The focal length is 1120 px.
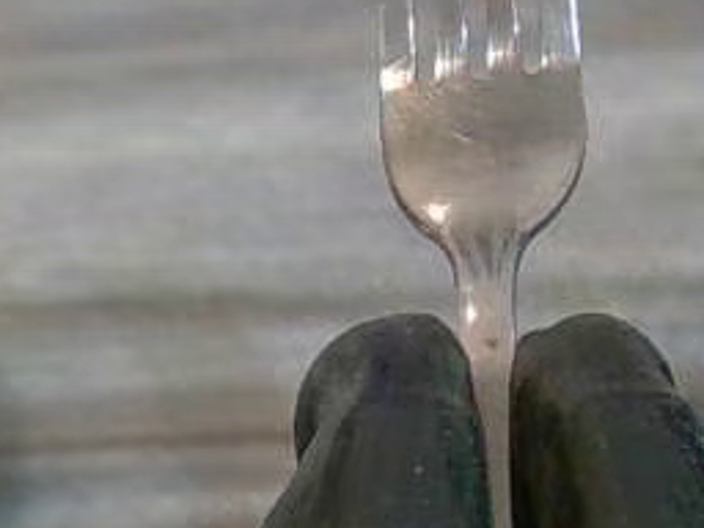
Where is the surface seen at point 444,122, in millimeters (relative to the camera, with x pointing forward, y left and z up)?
(130, -11, 17)

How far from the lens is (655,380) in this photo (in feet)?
0.274

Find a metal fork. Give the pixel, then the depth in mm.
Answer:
[477, 39], 136 mm

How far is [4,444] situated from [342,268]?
0.228 ft

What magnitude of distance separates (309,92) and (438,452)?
21.1 cm

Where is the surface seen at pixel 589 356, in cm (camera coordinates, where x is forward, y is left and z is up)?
(8.7, -1.9, -0.7)

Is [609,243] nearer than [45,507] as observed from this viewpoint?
No

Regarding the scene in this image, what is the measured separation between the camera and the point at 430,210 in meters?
0.124

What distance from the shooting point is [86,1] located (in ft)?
1.155

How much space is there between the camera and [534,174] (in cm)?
12.5

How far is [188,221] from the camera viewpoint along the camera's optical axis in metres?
0.231

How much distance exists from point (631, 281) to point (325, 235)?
0.199 ft

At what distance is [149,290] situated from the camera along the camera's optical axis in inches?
8.32

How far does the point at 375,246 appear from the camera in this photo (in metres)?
0.216

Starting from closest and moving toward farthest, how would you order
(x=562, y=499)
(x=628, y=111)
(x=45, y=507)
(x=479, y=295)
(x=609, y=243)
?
(x=562, y=499) → (x=479, y=295) → (x=45, y=507) → (x=609, y=243) → (x=628, y=111)

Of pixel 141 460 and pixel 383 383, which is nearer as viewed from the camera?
pixel 383 383

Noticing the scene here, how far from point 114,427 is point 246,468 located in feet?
0.083

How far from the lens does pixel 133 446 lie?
6.91 inches
